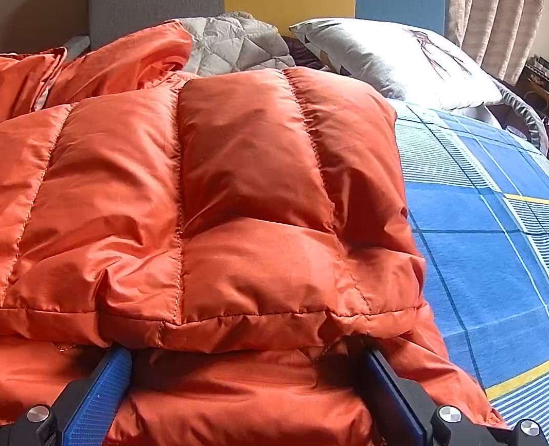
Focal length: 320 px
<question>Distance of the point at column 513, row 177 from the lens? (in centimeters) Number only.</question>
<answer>28.8</answer>
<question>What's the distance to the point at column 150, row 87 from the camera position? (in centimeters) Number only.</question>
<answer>22.8</answer>
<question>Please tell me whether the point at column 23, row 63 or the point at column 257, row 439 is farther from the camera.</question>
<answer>point at column 23, row 63</answer>
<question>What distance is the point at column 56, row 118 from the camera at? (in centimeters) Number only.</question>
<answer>14.0</answer>
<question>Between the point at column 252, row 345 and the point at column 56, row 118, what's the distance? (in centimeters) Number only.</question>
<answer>15.7</answer>
